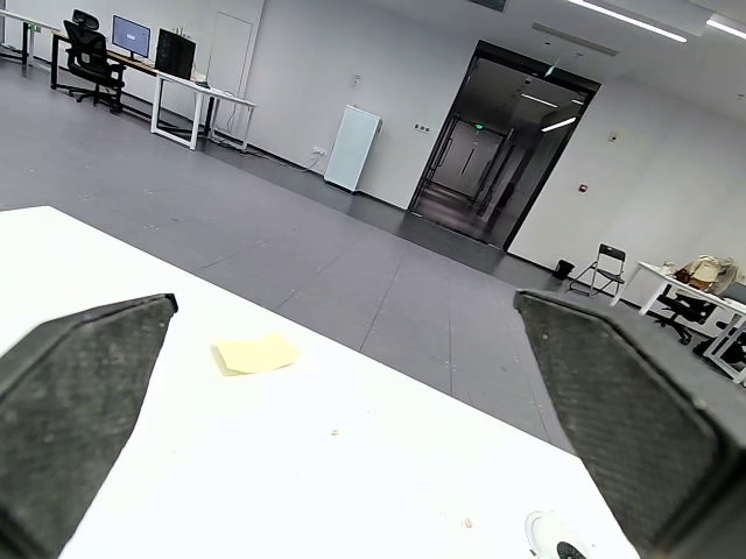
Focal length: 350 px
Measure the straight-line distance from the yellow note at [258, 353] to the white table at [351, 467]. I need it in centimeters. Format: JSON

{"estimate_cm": 15.6}

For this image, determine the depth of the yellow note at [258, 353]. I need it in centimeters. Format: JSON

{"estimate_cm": 38.1}

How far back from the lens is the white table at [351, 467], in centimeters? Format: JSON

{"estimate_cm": 29.7}

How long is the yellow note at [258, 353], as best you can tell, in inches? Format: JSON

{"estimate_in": 3.5}

